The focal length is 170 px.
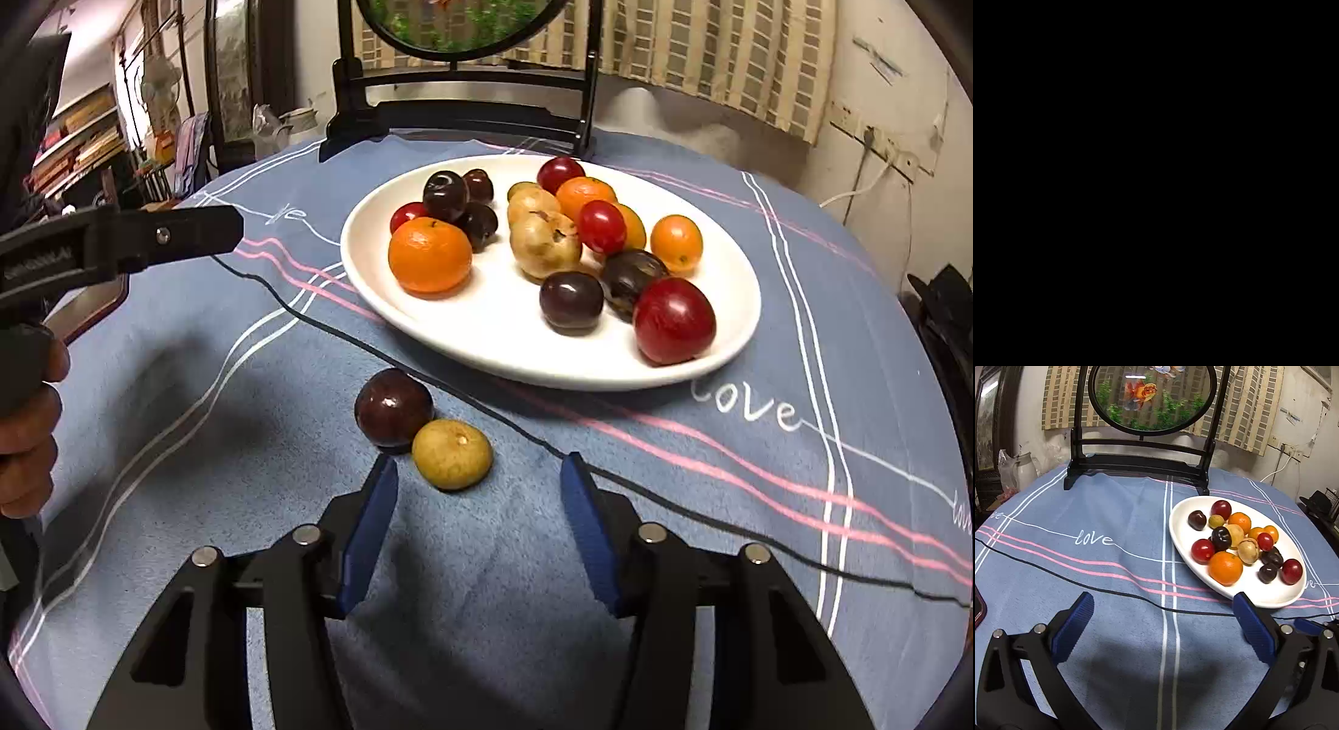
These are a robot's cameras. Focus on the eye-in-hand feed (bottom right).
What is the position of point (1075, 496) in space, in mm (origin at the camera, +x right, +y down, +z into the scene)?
(-176, -109, 330)

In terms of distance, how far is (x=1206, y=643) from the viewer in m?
0.16

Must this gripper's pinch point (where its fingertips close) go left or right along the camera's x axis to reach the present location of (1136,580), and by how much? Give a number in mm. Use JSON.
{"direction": "left", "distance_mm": 29}

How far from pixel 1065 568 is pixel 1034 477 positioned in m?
0.84

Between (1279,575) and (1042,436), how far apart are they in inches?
59.19

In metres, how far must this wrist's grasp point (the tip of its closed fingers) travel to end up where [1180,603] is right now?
0.07

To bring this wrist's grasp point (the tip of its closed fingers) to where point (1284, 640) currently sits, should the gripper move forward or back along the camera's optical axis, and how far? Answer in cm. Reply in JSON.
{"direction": "back", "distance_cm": 7.6}

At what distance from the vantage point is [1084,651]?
5.28 inches

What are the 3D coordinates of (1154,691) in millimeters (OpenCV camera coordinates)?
(-4, 130, 116)

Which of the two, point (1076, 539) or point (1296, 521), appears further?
point (1296, 521)

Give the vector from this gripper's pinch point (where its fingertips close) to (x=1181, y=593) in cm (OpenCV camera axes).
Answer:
(2.4, 2.2, 6.6)

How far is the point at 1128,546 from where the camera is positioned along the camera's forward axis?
9.71 inches

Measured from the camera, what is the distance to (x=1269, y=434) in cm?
66.0

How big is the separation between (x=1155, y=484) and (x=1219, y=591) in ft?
1.04

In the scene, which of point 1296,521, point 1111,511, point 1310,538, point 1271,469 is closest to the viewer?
point 1111,511

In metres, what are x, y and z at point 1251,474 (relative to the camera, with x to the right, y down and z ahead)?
(0.645, -0.504, 0.972)

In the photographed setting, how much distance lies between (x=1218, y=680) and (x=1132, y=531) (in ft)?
0.77

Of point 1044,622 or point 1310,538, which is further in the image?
point 1310,538

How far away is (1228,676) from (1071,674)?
15.4 cm

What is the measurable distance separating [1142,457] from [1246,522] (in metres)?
0.30

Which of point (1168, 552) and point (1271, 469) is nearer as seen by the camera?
point (1168, 552)

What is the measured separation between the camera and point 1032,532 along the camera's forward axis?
0.752 ft

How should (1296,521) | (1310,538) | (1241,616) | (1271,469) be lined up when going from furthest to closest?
(1271,469)
(1296,521)
(1310,538)
(1241,616)

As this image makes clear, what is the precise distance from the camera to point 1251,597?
19.7 centimetres

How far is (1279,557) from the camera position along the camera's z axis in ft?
0.75

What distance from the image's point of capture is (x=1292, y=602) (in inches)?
6.34

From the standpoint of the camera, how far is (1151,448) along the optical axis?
3.123ft
